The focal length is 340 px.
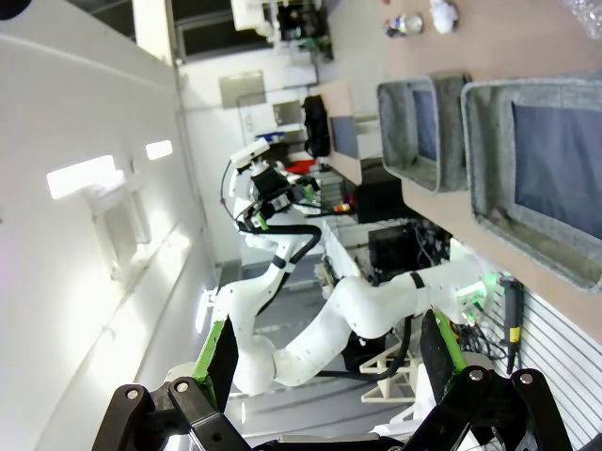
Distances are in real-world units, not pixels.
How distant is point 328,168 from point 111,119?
7.172ft

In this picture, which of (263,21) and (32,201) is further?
(263,21)

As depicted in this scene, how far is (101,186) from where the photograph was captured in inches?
102.37

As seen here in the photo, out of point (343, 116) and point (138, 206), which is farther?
point (138, 206)

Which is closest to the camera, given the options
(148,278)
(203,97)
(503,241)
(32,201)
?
(503,241)

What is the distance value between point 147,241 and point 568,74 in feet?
12.27

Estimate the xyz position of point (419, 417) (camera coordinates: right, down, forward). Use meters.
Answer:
(0.455, 0.694, 1.120)

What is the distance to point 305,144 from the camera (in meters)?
2.56

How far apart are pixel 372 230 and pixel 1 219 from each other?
9.104ft

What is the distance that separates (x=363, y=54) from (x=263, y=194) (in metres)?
3.49

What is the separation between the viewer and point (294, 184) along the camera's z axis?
62.4 centimetres

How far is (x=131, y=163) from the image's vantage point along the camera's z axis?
10.933ft

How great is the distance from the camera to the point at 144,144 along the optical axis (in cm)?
383.0

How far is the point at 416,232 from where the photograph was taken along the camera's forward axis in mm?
2925

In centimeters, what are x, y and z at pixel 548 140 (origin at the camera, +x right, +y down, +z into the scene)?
(33.9, -12.7, 37.0)

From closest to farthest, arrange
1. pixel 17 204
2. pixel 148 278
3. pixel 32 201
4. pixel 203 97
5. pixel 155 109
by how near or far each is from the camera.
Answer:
1. pixel 17 204
2. pixel 32 201
3. pixel 148 278
4. pixel 155 109
5. pixel 203 97

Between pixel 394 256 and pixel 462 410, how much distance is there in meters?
3.02

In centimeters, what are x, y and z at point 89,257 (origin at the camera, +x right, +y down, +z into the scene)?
(-155.9, 18.1, 224.3)

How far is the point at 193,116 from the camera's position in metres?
6.18

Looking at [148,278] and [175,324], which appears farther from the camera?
[175,324]

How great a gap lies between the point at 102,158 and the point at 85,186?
1.536 ft

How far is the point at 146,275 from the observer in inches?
130.06

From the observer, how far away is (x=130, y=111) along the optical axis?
11.225 feet
